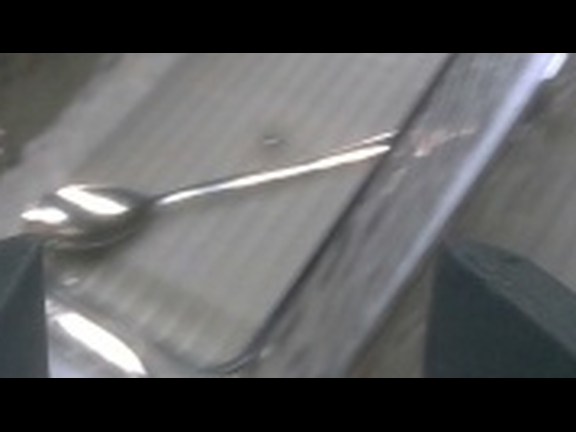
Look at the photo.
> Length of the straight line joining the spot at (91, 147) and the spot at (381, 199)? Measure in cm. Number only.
16.4
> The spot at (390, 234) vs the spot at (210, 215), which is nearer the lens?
spot at (390, 234)
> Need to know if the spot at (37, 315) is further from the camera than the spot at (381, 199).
no
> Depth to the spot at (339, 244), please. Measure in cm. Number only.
18.9
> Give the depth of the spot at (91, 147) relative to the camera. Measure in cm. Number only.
31.9
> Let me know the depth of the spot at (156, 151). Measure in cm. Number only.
31.4
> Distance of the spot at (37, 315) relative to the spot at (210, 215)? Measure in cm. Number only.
20.2
